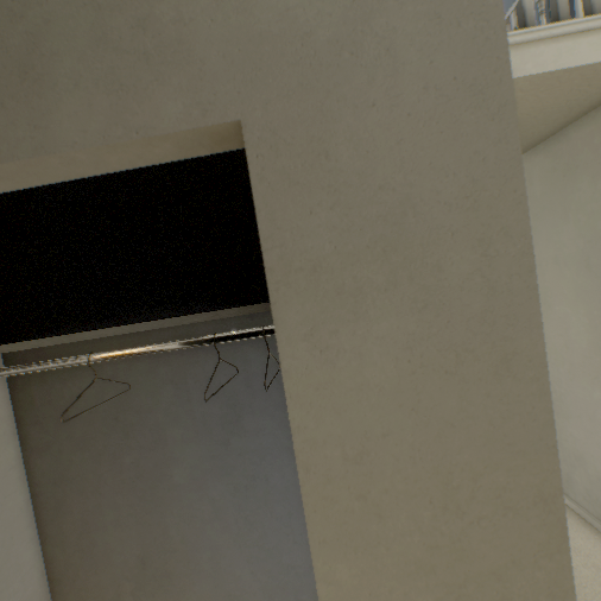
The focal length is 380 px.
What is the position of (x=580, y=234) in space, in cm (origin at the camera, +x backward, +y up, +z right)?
(-230, 37, 161)

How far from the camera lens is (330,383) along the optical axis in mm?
641

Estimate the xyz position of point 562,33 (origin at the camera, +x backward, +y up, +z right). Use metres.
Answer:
(-1.56, 1.02, 1.00)

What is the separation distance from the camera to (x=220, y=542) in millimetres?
1358

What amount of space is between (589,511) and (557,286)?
149 centimetres

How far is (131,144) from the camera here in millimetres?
648

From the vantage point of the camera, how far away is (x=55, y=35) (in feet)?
2.07

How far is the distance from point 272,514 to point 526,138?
2491 mm

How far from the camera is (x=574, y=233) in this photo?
2.34m

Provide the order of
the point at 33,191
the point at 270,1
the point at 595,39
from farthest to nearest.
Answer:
the point at 595,39 → the point at 33,191 → the point at 270,1

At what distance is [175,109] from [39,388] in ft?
4.02

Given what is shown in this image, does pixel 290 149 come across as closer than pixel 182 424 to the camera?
Yes

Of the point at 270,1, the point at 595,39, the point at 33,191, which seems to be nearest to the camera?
the point at 270,1

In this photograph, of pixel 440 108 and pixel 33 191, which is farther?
pixel 33 191

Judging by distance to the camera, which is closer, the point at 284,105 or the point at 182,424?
the point at 284,105

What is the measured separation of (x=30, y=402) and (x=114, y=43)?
4.20 feet

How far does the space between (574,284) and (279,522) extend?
7.29 feet

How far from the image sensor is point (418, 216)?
64 cm

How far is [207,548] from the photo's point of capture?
1.36 m

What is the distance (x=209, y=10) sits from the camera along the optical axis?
630mm

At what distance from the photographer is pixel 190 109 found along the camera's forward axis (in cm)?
63

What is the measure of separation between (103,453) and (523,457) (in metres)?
1.35

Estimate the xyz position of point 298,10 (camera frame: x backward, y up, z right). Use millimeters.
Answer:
(-630, 462, -5)
